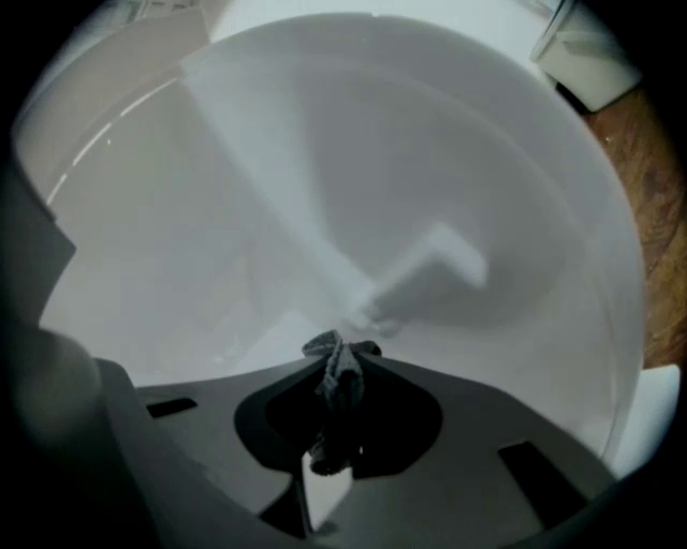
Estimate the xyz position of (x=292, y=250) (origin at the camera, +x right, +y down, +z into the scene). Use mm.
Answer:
(-55, -25, 169)

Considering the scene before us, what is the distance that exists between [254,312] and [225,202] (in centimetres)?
13.8

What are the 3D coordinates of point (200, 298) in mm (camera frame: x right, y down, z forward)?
(-153, 27, 139)

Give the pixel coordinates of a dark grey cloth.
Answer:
[327, 349]

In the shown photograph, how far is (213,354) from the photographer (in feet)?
0.410

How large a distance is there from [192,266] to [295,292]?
122mm

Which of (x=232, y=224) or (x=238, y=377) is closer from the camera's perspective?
(x=238, y=377)

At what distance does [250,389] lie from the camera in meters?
0.054

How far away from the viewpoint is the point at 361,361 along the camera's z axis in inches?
3.44

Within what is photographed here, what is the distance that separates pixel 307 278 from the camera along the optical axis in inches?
6.47

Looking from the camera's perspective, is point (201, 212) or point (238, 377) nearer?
point (238, 377)

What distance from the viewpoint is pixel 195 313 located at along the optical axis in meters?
0.134

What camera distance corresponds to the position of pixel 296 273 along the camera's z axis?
0.165 meters

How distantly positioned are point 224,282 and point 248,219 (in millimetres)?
77

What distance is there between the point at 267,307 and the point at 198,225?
0.426 feet

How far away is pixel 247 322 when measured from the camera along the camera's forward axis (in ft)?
0.470

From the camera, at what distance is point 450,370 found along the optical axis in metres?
0.136
